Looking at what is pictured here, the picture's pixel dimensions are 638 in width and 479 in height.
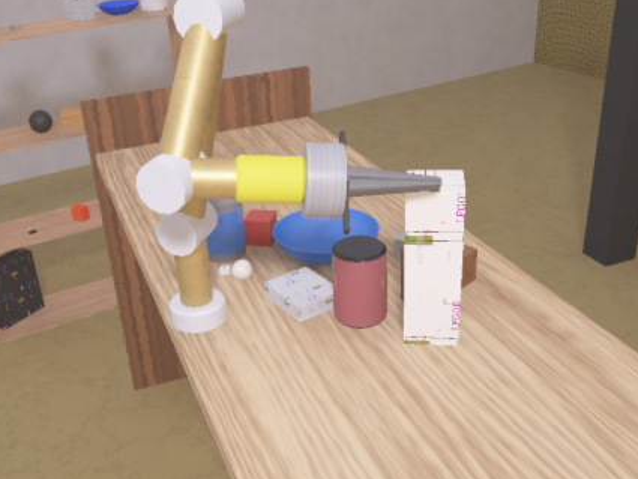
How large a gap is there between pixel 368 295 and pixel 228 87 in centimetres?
93.6

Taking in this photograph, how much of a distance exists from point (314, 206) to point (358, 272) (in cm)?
19.4

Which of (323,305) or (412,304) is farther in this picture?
(323,305)

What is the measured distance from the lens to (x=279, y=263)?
4.057 ft

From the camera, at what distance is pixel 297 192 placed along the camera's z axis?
2.793 ft

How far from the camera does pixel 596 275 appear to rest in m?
2.510

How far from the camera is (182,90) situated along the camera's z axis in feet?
2.783

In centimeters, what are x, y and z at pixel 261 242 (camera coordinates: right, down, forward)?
(-9.6, 0.5, 129.1)

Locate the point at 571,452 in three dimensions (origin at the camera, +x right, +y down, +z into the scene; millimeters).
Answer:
(267, 226, 830)

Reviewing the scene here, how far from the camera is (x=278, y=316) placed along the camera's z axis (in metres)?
1.095

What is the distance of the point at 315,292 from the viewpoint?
110.0 centimetres

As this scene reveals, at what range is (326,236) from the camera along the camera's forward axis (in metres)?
1.304

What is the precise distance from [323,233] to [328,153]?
1.544 feet

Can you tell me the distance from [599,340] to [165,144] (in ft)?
1.982

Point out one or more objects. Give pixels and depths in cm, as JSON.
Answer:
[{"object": "box", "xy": [300, 293], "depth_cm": 109.7}, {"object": "can", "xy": [359, 281], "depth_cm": 102.0}, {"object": "block", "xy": [260, 227], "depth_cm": 127.8}]

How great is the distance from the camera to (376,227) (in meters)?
1.252
